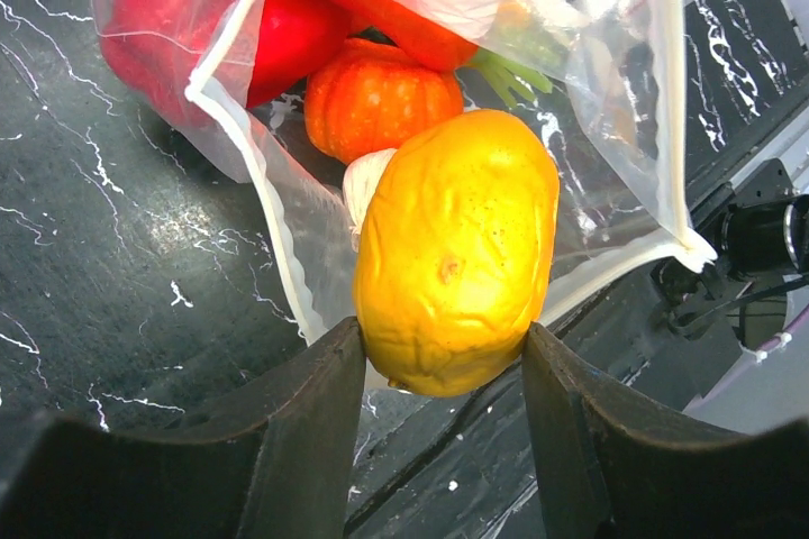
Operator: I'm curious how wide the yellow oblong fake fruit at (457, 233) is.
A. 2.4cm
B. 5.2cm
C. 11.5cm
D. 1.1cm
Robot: B. 5.2cm
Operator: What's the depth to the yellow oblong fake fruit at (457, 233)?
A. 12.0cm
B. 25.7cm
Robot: A. 12.0cm
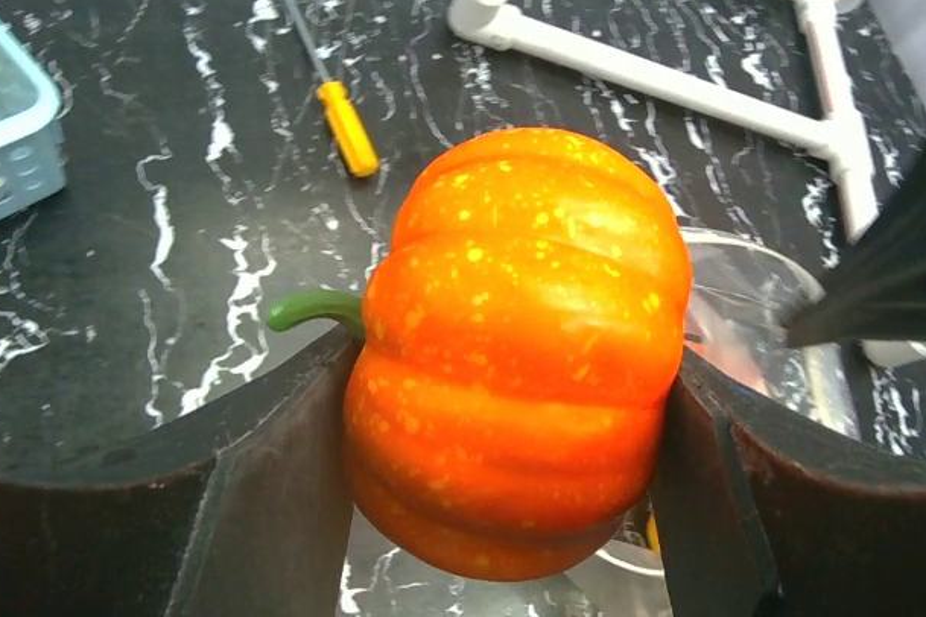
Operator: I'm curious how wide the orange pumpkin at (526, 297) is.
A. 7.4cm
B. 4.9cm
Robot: B. 4.9cm
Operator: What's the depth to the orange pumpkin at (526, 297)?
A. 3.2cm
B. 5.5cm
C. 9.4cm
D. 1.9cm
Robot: C. 9.4cm
